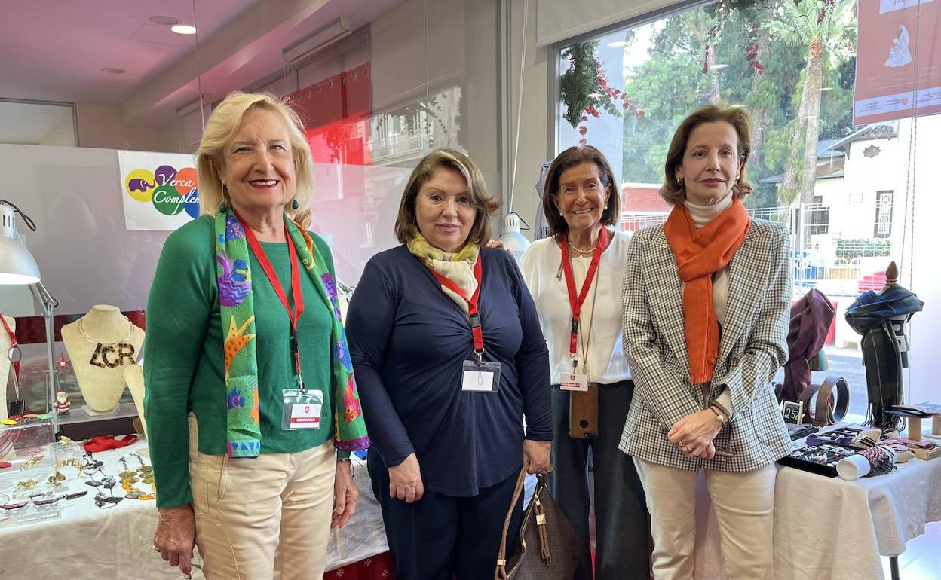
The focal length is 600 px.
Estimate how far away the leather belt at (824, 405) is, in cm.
211.1
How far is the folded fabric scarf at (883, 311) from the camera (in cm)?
198.7
